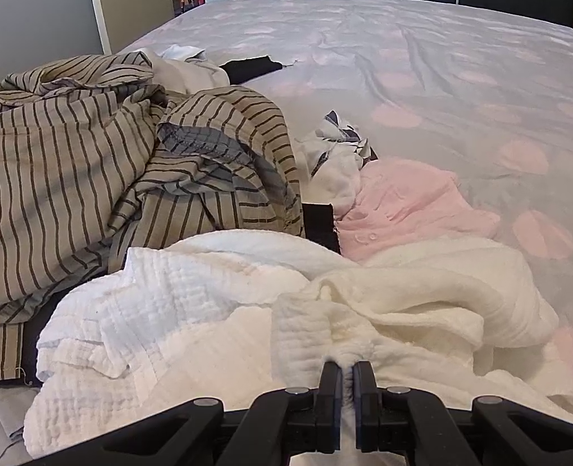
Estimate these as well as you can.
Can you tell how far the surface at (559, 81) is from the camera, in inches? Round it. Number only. 27
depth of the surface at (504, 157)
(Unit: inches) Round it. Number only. 18
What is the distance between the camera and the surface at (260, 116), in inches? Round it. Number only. 14
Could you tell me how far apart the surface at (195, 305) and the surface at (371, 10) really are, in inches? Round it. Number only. 43
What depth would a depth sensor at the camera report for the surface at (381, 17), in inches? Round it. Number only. 39
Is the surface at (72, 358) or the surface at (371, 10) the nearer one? surface at (72, 358)
